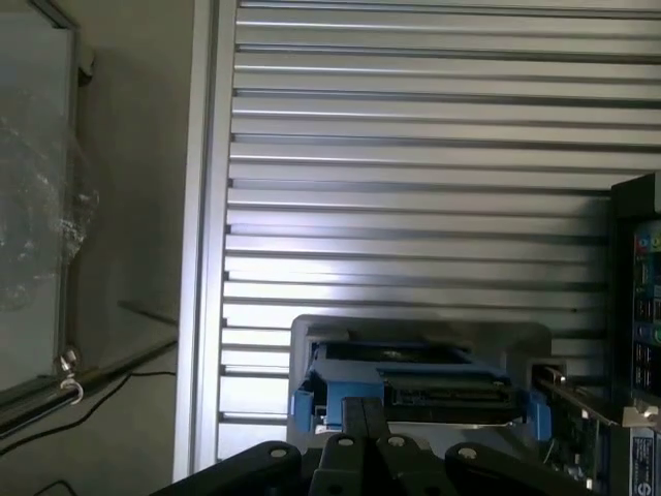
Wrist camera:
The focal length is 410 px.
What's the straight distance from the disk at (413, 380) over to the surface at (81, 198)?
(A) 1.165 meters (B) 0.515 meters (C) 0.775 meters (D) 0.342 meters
A
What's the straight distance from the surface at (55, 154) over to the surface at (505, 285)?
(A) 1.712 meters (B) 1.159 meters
B
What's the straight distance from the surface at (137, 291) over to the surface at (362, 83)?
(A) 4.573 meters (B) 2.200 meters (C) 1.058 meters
C
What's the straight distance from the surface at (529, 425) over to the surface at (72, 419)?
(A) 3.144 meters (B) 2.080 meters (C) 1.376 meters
C
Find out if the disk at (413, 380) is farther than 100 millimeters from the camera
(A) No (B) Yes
B
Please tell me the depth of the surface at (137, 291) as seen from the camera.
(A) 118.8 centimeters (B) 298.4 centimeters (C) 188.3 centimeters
A
